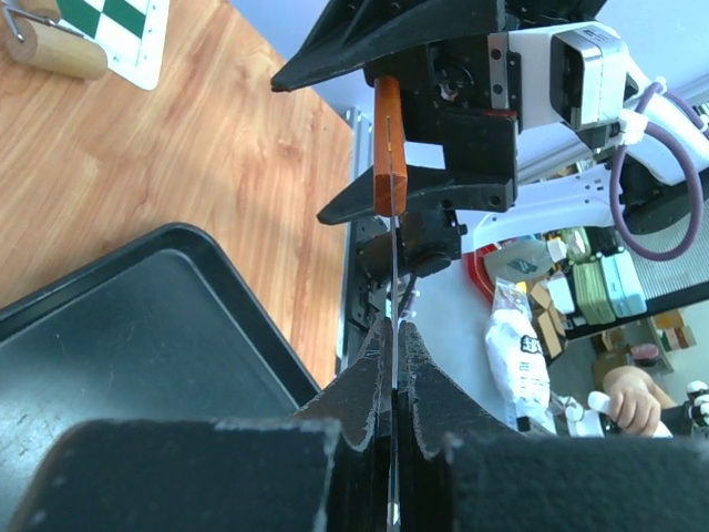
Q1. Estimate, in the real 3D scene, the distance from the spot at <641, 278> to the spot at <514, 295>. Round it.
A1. Approximately 410cm.

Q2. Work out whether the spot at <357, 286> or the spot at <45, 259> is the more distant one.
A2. The spot at <357, 286>, it's more distant.

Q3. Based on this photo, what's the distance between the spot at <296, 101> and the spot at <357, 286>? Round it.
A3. About 27cm.

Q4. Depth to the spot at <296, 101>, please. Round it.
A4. Depth: 67cm.

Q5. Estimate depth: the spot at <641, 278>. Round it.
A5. The spot at <641, 278> sits about 428cm away.

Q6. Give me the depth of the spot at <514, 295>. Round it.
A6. Roughly 96cm from the viewpoint.

